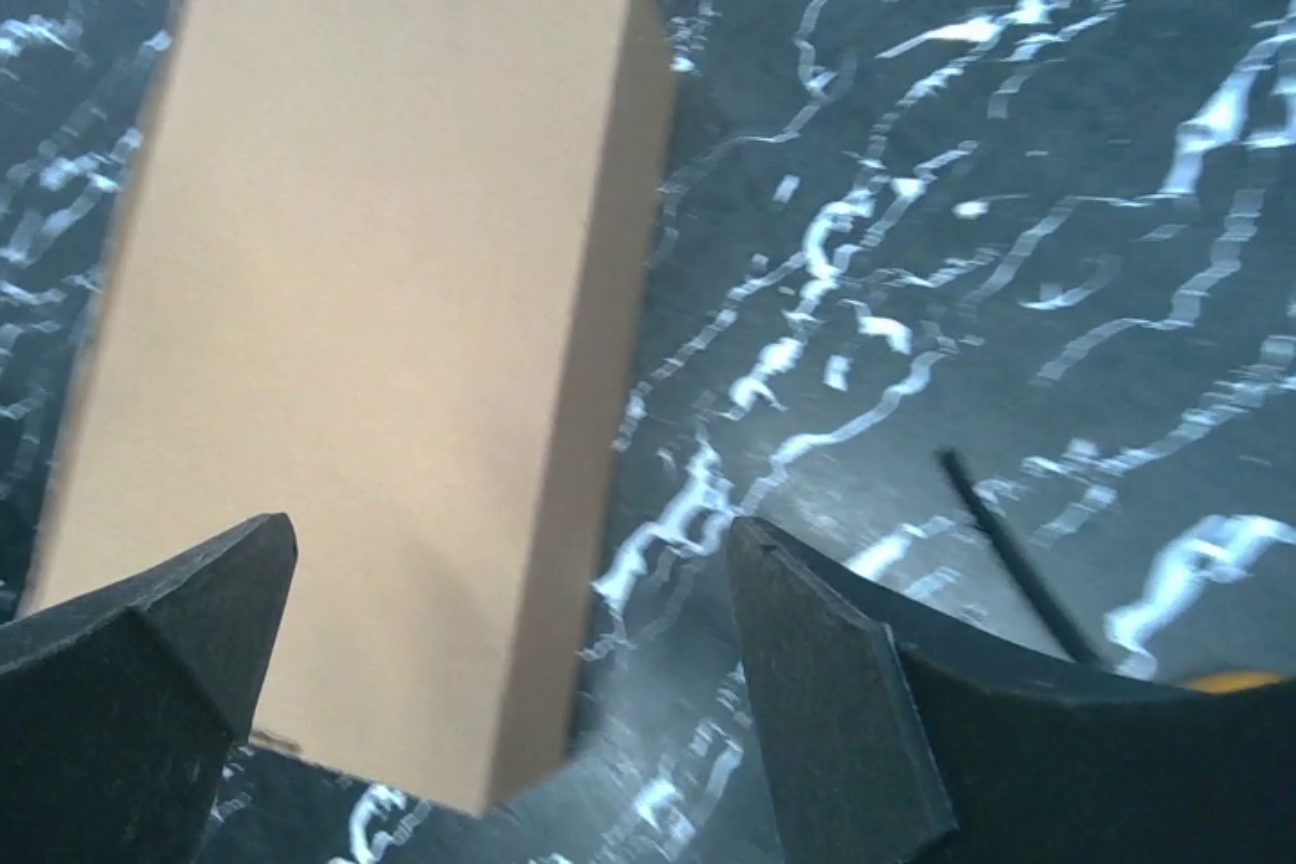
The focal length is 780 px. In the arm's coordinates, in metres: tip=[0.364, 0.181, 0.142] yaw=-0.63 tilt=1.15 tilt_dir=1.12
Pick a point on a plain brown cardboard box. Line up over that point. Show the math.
Plain brown cardboard box: pixel (355, 373)
Spot straight below the gripper: (654, 576)
Offset right in the image ≈ -0.078 m
Offset up in the image ≈ 0.061 m
Image right, in the arm's axes = (cos(yaw), sin(yaw)) = (cos(-0.63), sin(-0.63)) = (0.808, -0.589)
Image up, in the arm's axes = (-sin(yaw), cos(yaw)) = (0.589, 0.808)
Move = offset right × image right + offset up × image up = -0.078 × (0.808, -0.589) + 0.061 × (0.589, 0.808) = (-0.027, 0.095) m
New position = tip + move = (0.364, 0.181) + (-0.027, 0.095) = (0.337, 0.276) m
Length of the move = √((-0.027)² + 0.095²) = 0.099 m
Lined up before the move (within 0.02 m)? 0.099 ≥ 0.02, so no
